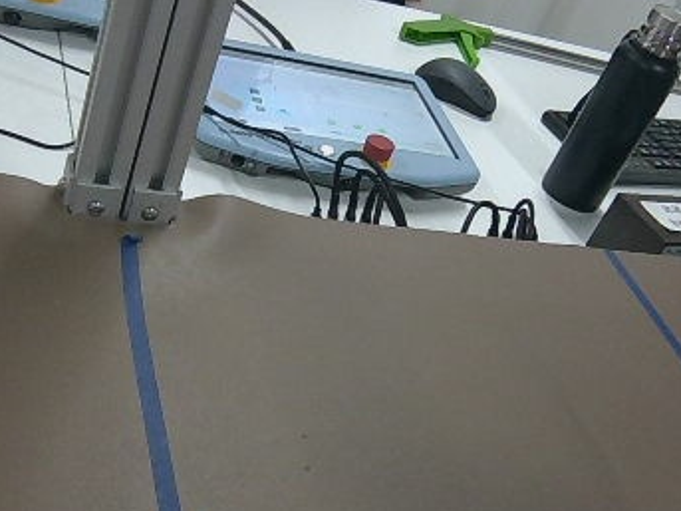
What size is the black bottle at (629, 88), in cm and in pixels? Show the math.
True span: about 23.1 cm
Opposite edges: (559, 202), (678, 11)
Span in pixels = sqrt((678 - 559)^2 + (202 - 11)^2) = 225 px
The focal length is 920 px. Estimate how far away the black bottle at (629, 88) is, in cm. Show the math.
Depth = focal length * true span / span in pixels = 920 * 23.1 / 225 = 94.5 cm
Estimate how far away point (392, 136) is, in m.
0.948
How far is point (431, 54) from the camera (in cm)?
123.7
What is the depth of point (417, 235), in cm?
67.2
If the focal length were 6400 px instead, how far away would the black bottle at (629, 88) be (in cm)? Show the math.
Depth = focal length * true span / span in pixels = 6400 * 23.1 / 225 = 657.1 cm
